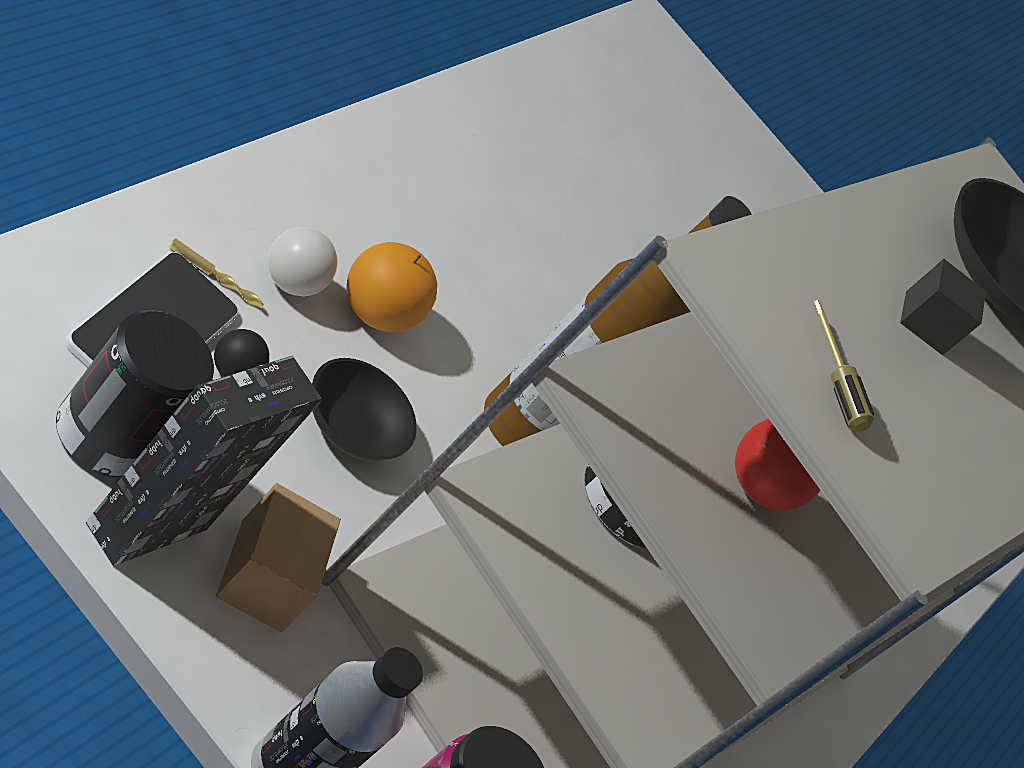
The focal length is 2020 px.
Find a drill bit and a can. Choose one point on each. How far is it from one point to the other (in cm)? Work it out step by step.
Drill bit: pixel (210, 270), depth ≈ 161.7 cm
Can: pixel (132, 390), depth ≈ 137.7 cm
Offset in the image plane ≈ 9.7 cm
Depth offset = 161.7 − 137.7 = 24.0 cm
Distance = √(offset in the image plane² + depth offset²) = √(9.7² + 24.0²) = 25.9 cm
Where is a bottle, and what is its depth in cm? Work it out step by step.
Position in the image: (344, 715)
Opposite edges: (313, 690), (372, 754)
Apparent size = √((372 − 313)² + (754 − 690)²) = 87 px
Real size ≈ 5.7 cm
Depth = focal length × real size / apparent size = 2020 × 5.7 / 87 = 132.3 cm
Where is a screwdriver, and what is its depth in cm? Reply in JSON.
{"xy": [847, 384], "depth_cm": 124.4}
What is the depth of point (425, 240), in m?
1.807
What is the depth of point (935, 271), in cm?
135.2
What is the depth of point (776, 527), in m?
1.375
